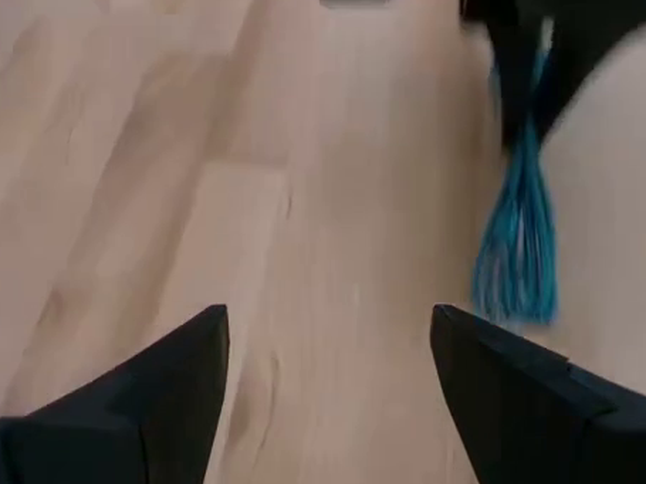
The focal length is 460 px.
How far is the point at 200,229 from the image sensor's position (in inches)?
8.39

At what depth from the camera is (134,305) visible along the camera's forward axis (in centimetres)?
19.4

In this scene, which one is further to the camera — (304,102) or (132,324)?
(304,102)

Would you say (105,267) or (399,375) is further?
(105,267)

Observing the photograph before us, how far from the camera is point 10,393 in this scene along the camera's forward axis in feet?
0.577

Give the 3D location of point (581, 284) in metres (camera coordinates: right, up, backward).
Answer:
(0.110, -0.018, -0.204)

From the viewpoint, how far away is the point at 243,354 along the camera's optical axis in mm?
186

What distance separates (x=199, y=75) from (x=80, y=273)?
133 millimetres

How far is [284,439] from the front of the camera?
17.1cm

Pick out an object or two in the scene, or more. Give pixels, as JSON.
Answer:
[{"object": "teal cable", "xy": [517, 254]}]

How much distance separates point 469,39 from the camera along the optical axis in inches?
10.94

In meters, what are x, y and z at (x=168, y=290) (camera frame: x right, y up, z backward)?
(-0.068, -0.021, -0.198)

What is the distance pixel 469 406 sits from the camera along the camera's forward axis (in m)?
0.091

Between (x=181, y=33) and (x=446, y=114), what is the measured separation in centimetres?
17.0

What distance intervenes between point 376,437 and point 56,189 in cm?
19.0

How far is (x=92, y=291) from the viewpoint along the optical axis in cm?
19.7

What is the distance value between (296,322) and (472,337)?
111 mm

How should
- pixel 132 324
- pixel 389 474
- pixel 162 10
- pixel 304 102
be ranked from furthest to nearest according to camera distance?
1. pixel 162 10
2. pixel 304 102
3. pixel 132 324
4. pixel 389 474
